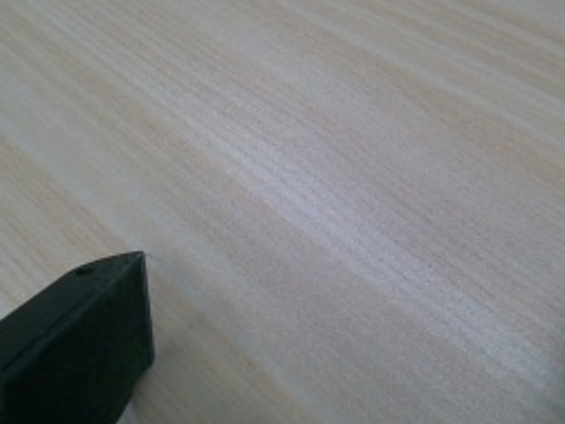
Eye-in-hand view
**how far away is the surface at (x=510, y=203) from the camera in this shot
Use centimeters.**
About 10.8 centimetres

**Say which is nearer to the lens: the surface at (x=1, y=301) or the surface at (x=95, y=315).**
The surface at (x=95, y=315)

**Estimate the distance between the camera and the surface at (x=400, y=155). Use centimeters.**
About 11.7 centimetres

